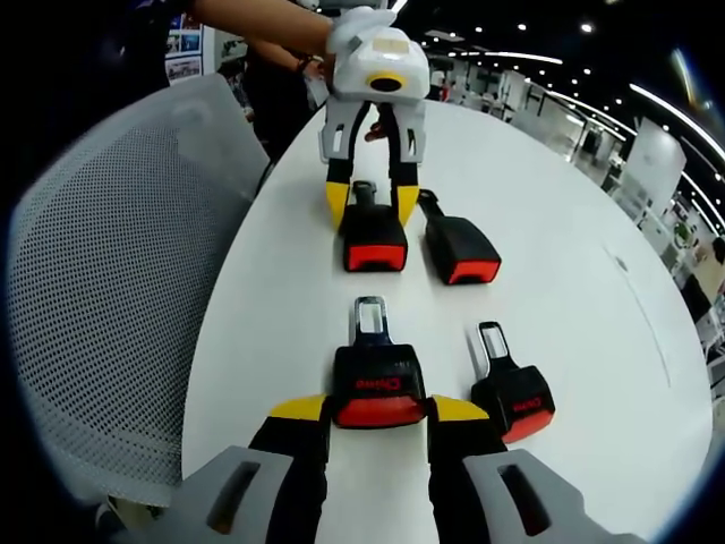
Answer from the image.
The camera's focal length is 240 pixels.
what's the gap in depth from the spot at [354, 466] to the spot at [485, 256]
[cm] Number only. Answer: 7.1
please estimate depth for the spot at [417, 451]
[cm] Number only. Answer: 11.9
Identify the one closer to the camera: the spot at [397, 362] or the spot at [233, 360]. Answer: spot at [397, 362]
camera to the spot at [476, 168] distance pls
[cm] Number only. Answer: 40.3
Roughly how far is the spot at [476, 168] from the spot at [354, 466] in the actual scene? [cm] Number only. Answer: 49.2
